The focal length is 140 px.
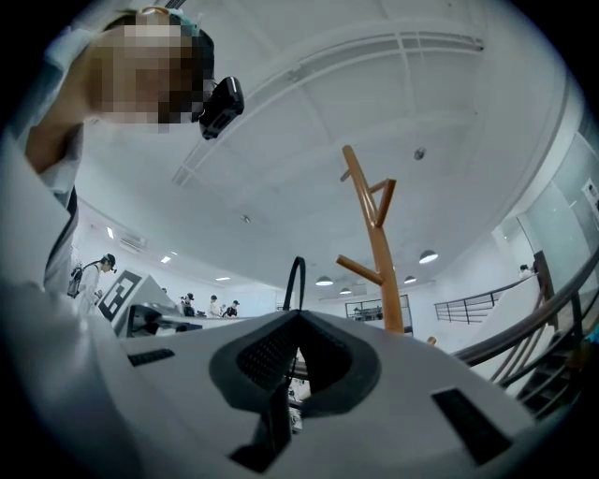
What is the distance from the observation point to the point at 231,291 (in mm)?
7098

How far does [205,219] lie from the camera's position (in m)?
2.869

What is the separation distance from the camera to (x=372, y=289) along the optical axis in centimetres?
598.2

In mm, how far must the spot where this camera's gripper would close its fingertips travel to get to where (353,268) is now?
157

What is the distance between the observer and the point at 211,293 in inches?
257.08

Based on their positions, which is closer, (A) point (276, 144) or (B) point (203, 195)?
(A) point (276, 144)

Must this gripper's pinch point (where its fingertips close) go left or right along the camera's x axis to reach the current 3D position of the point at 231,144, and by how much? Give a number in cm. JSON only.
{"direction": "left", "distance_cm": 117.0}

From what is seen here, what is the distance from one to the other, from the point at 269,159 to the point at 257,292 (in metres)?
6.228

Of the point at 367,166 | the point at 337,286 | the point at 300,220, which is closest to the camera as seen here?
the point at 367,166

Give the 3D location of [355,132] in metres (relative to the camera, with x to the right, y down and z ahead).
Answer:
(0.868, -1.734, 1.879)

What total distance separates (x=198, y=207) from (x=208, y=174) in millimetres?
798

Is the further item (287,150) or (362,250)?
(362,250)

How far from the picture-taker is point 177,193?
7.720ft

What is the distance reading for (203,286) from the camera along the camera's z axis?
6.210 metres

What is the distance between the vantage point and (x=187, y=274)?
218.91 inches

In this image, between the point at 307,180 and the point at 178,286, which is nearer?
the point at 307,180

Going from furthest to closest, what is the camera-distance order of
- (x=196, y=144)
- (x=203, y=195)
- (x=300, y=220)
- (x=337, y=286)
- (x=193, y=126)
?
(x=337, y=286), (x=300, y=220), (x=203, y=195), (x=196, y=144), (x=193, y=126)

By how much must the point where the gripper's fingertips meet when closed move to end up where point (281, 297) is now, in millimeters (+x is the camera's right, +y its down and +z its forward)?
(-937, 2650, 6226)

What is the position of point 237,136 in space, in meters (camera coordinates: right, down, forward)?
(-1.039, -1.682, 1.876)

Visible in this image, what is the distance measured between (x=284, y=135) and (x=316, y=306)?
23.551 ft

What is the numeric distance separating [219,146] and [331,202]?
8.358 feet

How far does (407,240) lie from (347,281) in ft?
11.242

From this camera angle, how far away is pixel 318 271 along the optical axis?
5.987 meters

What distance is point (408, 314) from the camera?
531.2cm

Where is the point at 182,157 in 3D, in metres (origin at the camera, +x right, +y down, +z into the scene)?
(-2.116, -1.457, 1.851)

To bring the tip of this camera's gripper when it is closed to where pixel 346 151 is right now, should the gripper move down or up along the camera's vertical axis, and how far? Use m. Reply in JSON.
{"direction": "up", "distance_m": 0.327}

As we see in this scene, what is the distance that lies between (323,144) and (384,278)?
2.526 m
